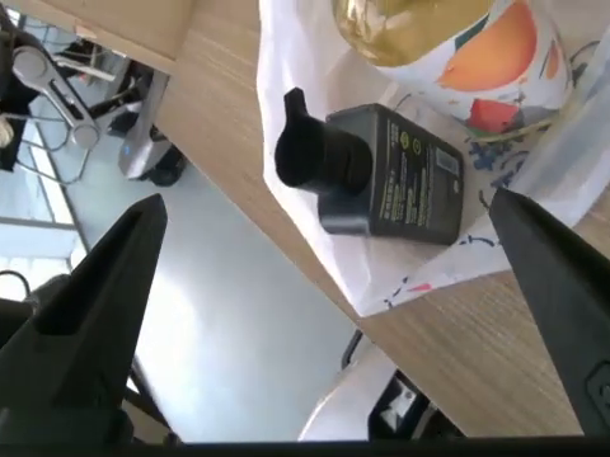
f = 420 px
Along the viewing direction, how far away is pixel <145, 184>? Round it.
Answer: about 2.0 metres
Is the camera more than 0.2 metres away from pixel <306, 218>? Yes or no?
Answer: yes
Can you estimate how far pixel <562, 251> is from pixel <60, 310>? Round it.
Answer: about 0.1 metres
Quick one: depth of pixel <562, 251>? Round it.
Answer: about 0.1 metres
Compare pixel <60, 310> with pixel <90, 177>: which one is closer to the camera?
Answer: pixel <60, 310>
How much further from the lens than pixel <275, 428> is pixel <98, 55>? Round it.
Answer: about 1.0 metres
